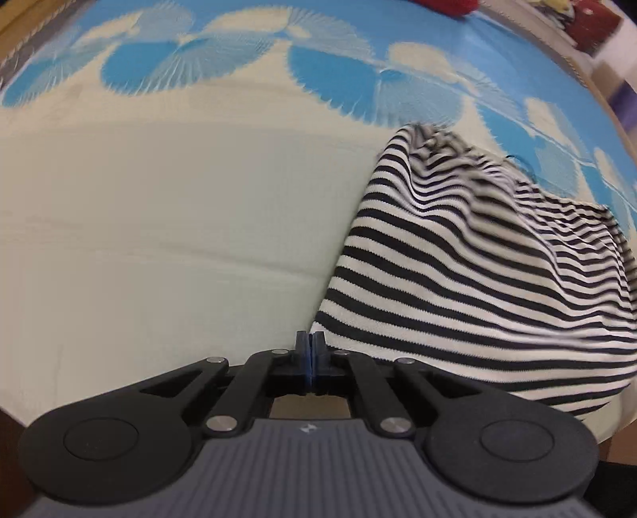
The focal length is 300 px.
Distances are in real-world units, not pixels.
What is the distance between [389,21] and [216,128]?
1.594 ft

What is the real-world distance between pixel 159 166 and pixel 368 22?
503mm

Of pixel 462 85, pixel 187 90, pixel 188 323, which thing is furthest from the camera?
pixel 462 85

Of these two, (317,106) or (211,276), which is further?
(317,106)

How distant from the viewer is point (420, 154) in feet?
1.02

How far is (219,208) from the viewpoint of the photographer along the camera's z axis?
267mm

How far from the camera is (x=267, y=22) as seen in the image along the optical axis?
38.0 centimetres

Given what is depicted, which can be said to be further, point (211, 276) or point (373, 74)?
point (373, 74)

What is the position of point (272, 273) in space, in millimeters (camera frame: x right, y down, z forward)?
(-31, -2, 257)

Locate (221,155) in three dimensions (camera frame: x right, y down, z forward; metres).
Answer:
(-0.090, -0.123, 0.285)

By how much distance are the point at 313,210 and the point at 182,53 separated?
336 millimetres

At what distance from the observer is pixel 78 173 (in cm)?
25.6

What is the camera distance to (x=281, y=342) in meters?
0.24

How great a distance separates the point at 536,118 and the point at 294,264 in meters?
0.62

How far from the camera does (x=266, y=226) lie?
0.27 metres

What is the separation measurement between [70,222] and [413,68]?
0.53 metres

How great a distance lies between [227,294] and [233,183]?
0.360 feet

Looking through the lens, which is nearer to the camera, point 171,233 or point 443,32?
point 171,233

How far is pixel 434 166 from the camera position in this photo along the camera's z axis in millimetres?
308

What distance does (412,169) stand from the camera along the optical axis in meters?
0.30

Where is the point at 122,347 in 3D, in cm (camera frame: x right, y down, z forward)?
(-16.1, 6.2, 21.8)

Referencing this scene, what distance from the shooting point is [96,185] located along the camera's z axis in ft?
0.84

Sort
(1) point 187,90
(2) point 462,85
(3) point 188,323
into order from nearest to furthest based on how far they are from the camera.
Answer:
(3) point 188,323
(1) point 187,90
(2) point 462,85
